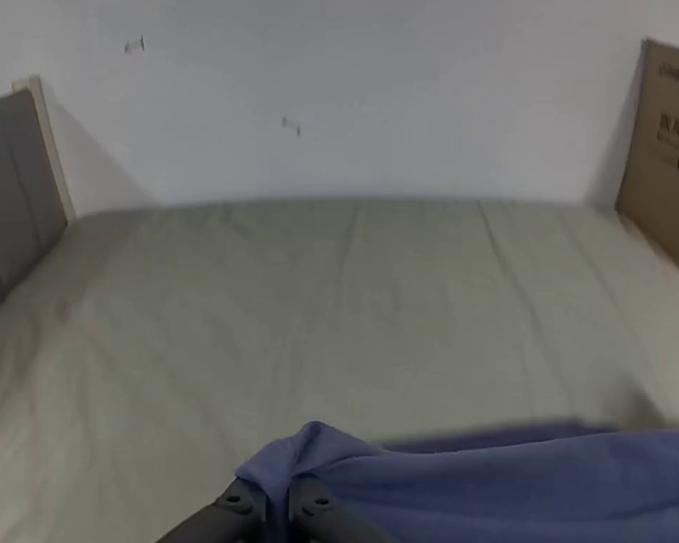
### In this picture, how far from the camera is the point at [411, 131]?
90.1 centimeters

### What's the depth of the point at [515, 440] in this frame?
36.9 centimeters

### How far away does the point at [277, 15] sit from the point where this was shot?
74.4 centimeters

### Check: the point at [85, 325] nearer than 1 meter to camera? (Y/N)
Y

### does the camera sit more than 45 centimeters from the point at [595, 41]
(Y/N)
Y

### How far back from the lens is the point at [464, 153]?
93.7 centimeters

